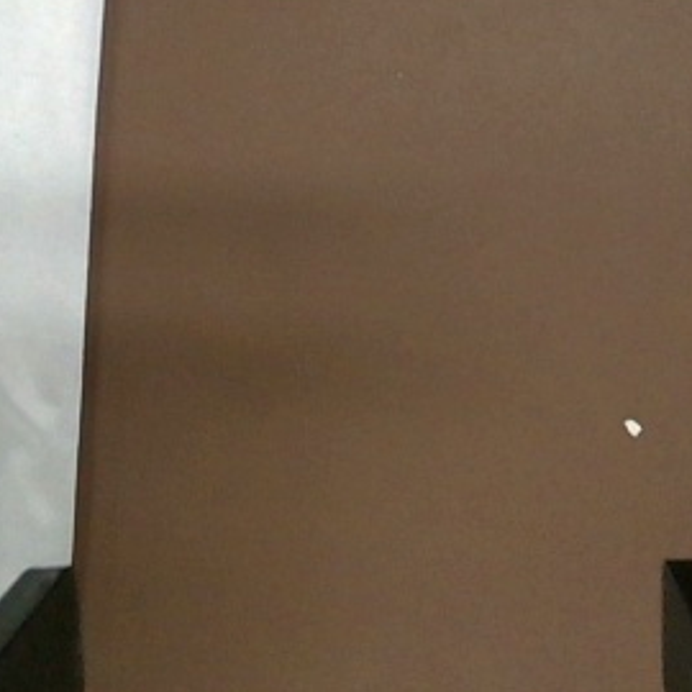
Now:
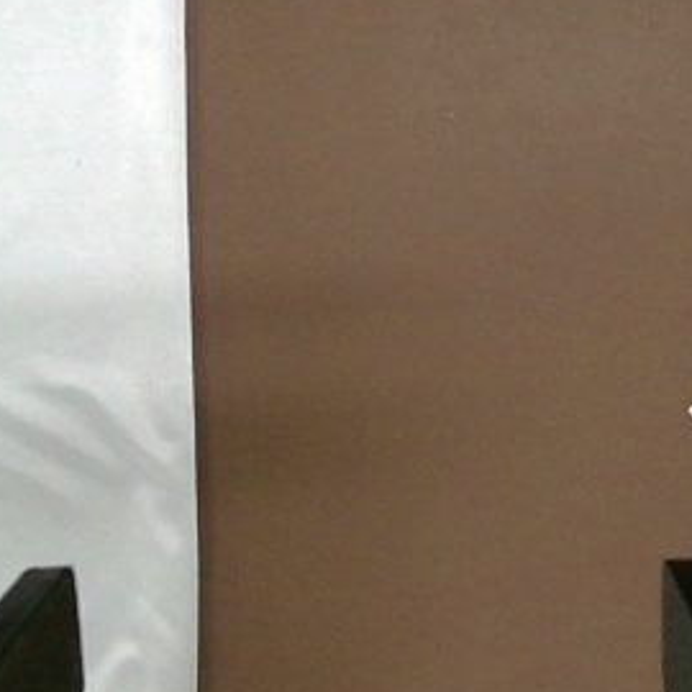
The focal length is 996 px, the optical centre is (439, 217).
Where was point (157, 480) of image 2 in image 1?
[35, 446]
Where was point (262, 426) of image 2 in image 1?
[158, 397]
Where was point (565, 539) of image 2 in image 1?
[477, 547]
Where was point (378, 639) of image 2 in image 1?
[264, 636]
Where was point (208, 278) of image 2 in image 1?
[111, 228]
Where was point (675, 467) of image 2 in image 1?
[604, 482]
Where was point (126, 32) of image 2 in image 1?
out of view
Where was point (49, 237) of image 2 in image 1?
out of view
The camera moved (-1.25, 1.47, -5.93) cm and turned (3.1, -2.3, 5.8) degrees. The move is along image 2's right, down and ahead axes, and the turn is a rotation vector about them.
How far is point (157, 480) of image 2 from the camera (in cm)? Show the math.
Same point in image 1: (35, 446)
Lens distortion: small
Without the rotation = (35, 446) rotated by (-3.1, 2.3, -5.8) degrees = (103, 537)
Parallax in y = 537 − 480 = 57 px
Pixels from centre = 537 − 217 = 320 px
Depth = (focal length × move down − pixels from centre × move ahead) / parallax = (996 × 1.47 − 320 × (-5.93)) / 57 = (1464.12 − (-1897.6)) / 57 = 3361.72 / 57 = 59.0 cm
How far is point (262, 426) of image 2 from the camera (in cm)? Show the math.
Same point in image 1: (158, 397)
Lens distortion: small
Without the rotation = (158, 397) rotated by (-3.1, 2.3, -5.8) degrees = (220, 477)
Parallax in y = 477 − 426 = 51 px
Pixels from centre = 477 − 217 = 260 px
Depth = (focal length × move down − pixels from centre × move ahead) / parallax = (996 × 1.47 − 260 × (-5.93)) / 51 = (1464.12 − (-1541.8)) / 51 = 3005.92 / 51 = 58.9 cm
